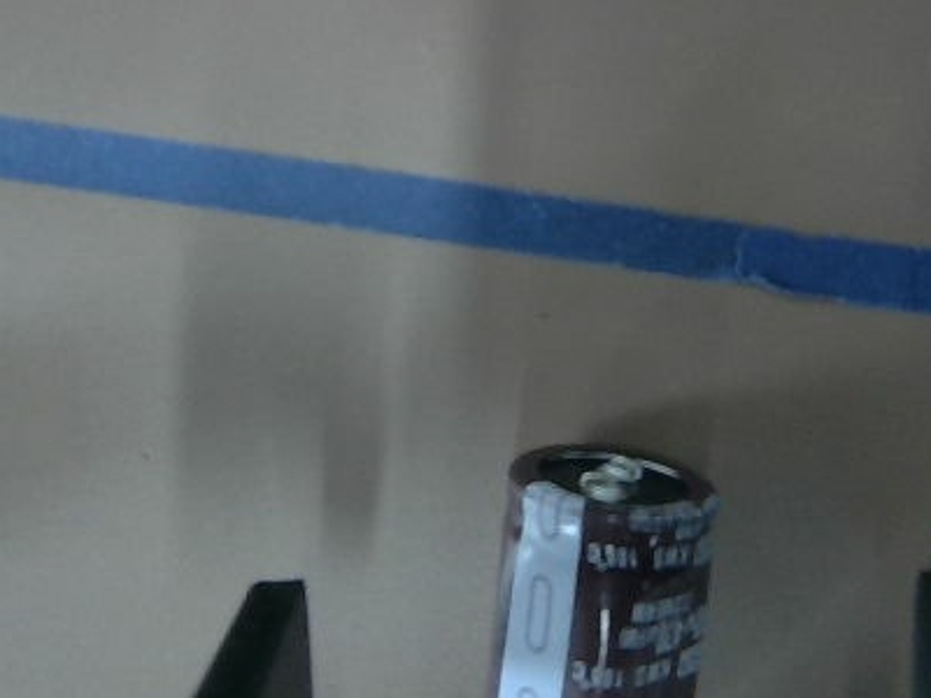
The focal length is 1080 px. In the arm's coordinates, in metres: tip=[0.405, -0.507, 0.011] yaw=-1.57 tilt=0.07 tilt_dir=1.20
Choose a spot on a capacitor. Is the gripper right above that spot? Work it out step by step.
Capacitor: at (608, 629)
Spot straight below the gripper: (604, 608)
Error right in the image ~ 0.001 m
Error up in the image ~ 0.006 m
Image right, in the arm's axes = (cos(yaw), sin(yaw)) = (cos(-1.57), sin(-1.57)) = (0.001, -1.000)
Image up, in the arm's axes = (-sin(yaw), cos(yaw)) = (1.000, 0.001)
Move = error right * image right + error up * image up = 0.001 * (0.001, -1.000) + 0.006 * (1.000, 0.001) = (0.006, -0.001) m
New position = tip + move = (0.405, -0.507) + (0.006, -0.001) = (0.411, -0.508) m
Length of the move = sqrt(0.006**2 + (-0.001)**2) = 0.006 m
Lined up (within 0.02 m)? 0.006 < 0.02, so yes
